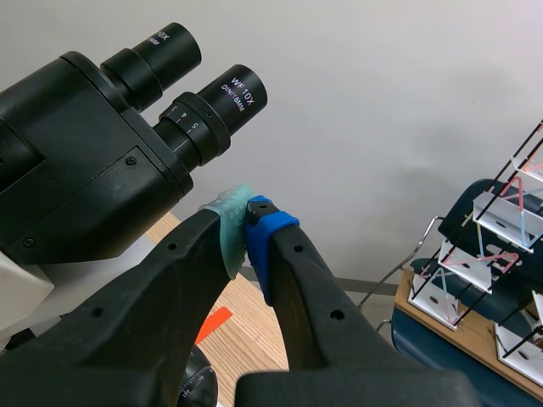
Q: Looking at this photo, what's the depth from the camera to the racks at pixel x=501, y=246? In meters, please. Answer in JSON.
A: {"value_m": 1.055}
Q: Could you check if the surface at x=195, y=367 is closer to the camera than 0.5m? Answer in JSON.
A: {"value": true}
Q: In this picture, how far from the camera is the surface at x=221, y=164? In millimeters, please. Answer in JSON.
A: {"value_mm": 1146}
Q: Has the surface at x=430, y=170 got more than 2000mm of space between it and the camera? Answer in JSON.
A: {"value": false}
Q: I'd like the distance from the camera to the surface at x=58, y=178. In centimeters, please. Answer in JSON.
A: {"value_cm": 12.7}
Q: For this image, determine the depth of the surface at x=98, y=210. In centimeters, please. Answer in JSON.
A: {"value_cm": 13.3}
